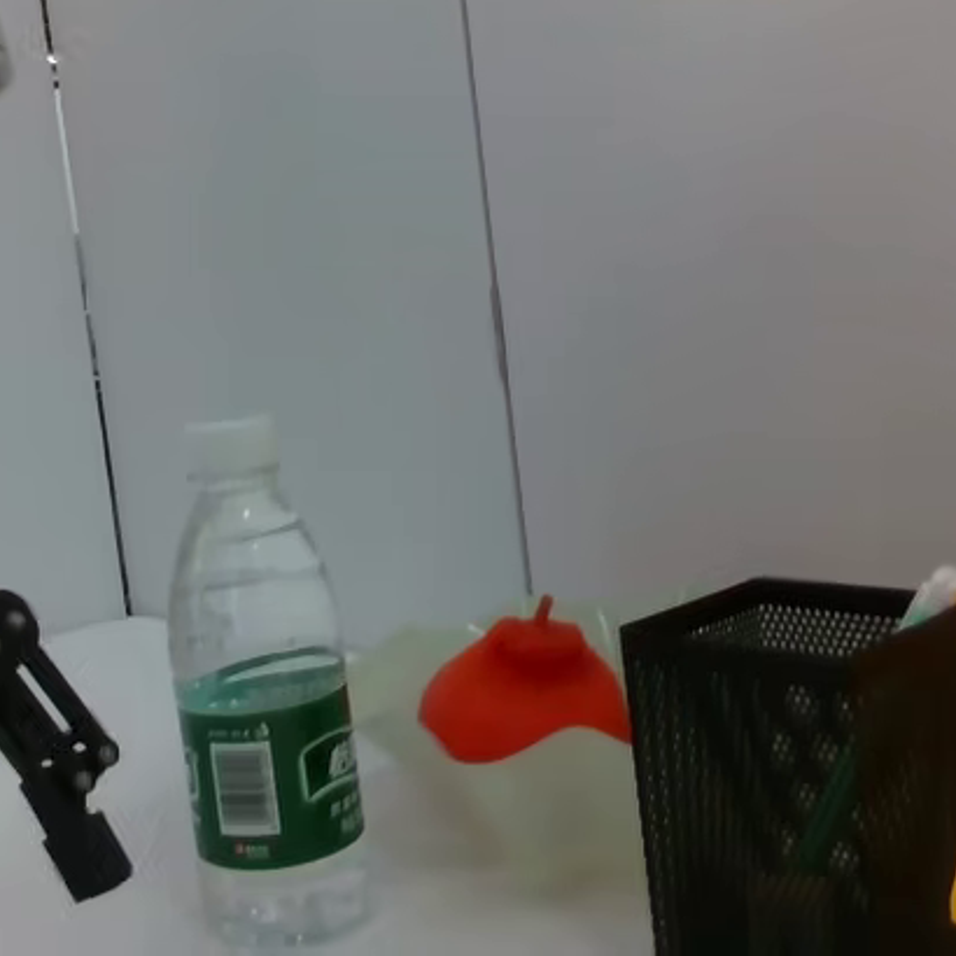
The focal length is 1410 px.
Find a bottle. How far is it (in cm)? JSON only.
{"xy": [264, 707], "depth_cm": 46.7}
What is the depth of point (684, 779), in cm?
39.4
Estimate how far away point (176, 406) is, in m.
0.96
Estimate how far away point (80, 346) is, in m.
1.02
